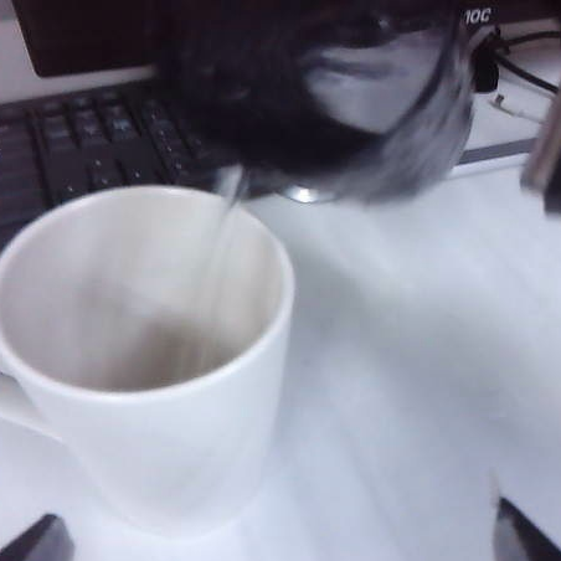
How big is the sideways gap from the hand to the black keyboard at (47, 149), and which way? A rough figure will do.
Answer: From here, 6 inches left.
Is the gripper going to be short of the black keyboard at (47, 149) even after moving 5 inches in the direction it points?
Answer: yes
In this wrist-cam shot, is the white cup at (147, 372) on the left or the right side of the fingers?
Answer: Should be left.
Suppose you drive the end effector forward by 10 inches. Would you still come up short of the white cup at (147, 372)?
Answer: no
